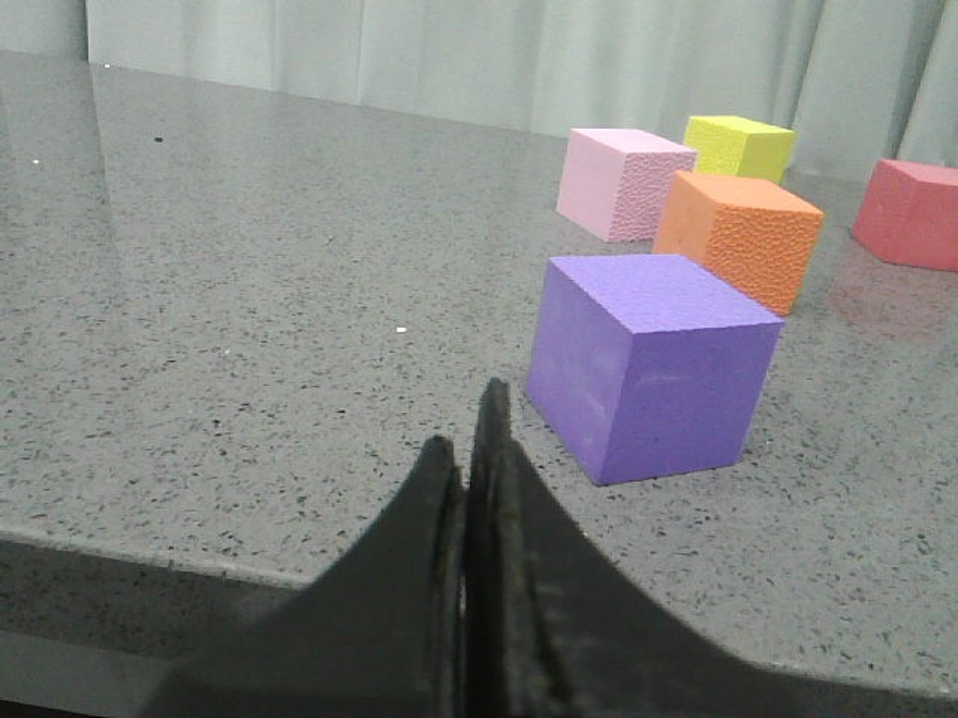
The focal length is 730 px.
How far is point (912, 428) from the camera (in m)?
0.31
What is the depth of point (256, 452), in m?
0.24
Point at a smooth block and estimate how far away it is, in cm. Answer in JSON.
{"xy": [653, 352], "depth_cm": 23.0}
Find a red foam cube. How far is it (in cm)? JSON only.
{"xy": [906, 223], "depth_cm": 50.4}
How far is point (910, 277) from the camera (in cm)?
49.8
